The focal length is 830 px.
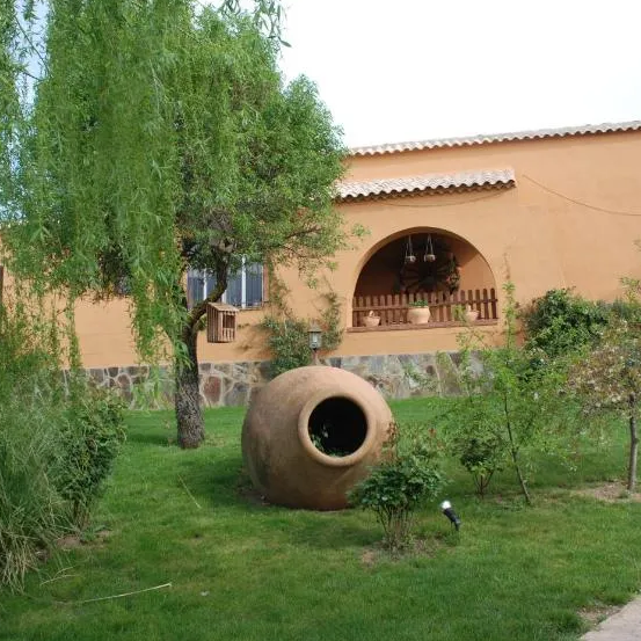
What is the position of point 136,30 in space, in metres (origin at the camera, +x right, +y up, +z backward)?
(-0.88, 1.38, -3.97)

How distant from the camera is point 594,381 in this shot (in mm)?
6702

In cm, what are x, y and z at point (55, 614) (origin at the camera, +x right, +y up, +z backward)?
(-155, -172, -491)

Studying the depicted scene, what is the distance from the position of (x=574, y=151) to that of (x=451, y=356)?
4.20 meters

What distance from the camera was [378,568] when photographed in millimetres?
5382

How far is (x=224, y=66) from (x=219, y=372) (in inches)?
364

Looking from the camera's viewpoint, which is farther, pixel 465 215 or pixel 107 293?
pixel 465 215

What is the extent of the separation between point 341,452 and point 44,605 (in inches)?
118

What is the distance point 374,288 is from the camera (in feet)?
56.0

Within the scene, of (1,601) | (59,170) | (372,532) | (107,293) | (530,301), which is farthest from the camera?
(530,301)

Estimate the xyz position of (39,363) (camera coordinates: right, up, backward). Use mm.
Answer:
(-1549, -237, -4630)

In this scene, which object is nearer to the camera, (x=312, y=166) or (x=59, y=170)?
(x=59, y=170)

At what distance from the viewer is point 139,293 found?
3859 mm

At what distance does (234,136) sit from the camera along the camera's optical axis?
5313mm

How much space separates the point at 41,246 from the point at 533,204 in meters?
11.4

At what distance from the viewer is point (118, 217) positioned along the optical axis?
3704mm

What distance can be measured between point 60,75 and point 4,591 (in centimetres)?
324

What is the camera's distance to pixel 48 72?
4060 millimetres

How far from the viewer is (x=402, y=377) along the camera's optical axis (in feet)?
45.3

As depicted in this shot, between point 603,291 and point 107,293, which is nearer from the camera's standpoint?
point 107,293

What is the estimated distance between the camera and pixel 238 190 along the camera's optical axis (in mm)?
8882

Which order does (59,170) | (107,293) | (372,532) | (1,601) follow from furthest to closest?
(107,293), (372,532), (1,601), (59,170)

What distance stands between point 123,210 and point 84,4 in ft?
4.12
